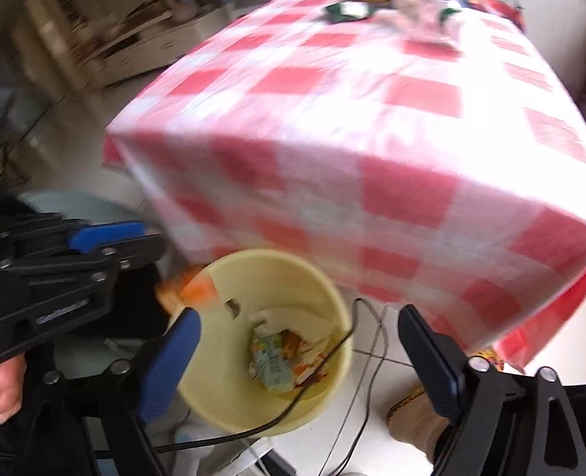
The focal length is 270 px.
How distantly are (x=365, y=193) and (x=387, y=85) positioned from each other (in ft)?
0.347

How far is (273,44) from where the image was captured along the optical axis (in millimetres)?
280

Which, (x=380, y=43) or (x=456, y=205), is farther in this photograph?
(x=380, y=43)

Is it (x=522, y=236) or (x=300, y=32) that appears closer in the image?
(x=522, y=236)

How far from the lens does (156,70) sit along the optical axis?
1.588 meters

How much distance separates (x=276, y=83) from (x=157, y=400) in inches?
9.71

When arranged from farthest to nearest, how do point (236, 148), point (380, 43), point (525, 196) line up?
point (380, 43)
point (236, 148)
point (525, 196)

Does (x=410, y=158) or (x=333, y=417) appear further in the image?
(x=333, y=417)

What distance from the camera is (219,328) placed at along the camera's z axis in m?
0.382

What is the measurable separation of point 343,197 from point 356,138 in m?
0.040

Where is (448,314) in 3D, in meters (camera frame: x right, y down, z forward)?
(0.186, 0.092, 0.280)

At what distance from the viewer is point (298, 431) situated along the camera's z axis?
42.1 centimetres

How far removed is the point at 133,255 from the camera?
5.39 inches

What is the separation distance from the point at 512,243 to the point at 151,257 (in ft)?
0.758

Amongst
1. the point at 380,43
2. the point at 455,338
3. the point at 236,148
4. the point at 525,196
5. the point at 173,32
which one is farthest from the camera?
the point at 173,32

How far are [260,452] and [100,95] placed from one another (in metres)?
2.811

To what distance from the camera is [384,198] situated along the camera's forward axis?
0.162 meters

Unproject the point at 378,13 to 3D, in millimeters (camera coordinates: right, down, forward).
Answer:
(134, -357, 308)

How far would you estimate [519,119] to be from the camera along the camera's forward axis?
14.5 cm

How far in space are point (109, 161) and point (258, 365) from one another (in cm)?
40.8

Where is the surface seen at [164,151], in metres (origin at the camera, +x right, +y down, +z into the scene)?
(-0.119, -0.080, 0.225)

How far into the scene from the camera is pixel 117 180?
0.950 meters

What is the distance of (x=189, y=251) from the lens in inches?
16.06
